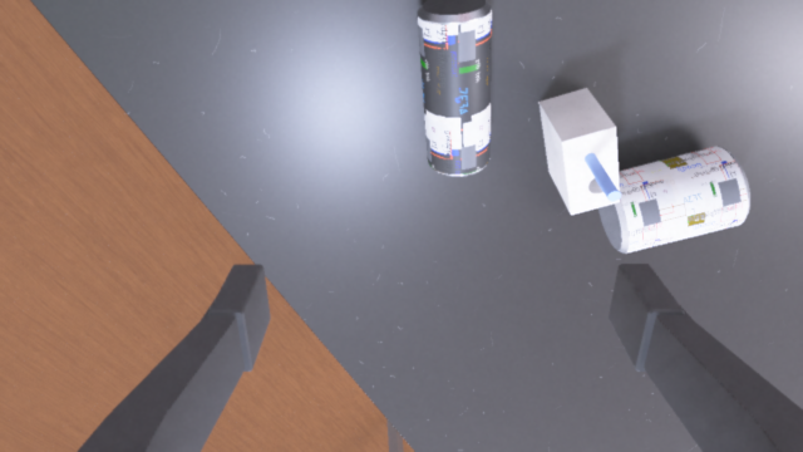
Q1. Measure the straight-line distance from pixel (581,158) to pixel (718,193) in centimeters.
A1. 13.4 centimeters.

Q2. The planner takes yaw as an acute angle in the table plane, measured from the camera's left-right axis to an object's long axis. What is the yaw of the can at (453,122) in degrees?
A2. 85 degrees.

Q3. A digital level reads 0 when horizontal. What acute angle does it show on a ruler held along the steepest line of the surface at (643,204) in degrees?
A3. 47 degrees.

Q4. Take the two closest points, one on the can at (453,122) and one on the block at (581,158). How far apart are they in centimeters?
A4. 4.8 centimeters.

